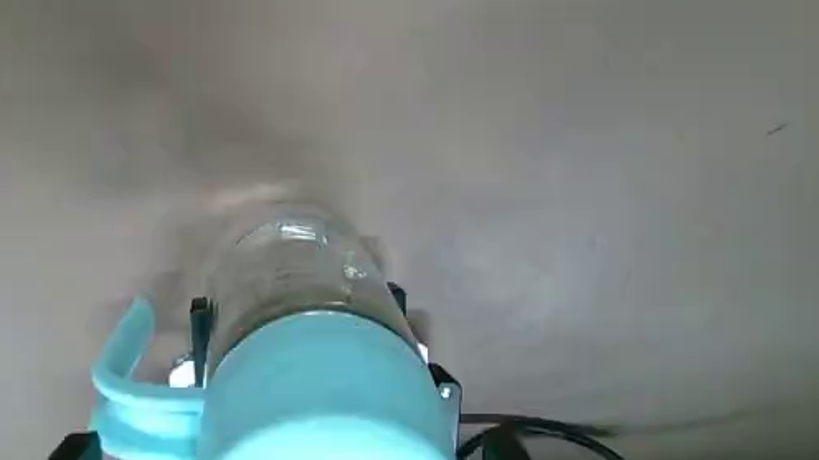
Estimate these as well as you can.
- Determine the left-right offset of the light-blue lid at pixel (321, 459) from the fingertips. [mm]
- About 7 mm right, I think.
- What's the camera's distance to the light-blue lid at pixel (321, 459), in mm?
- Depth: 130 mm.
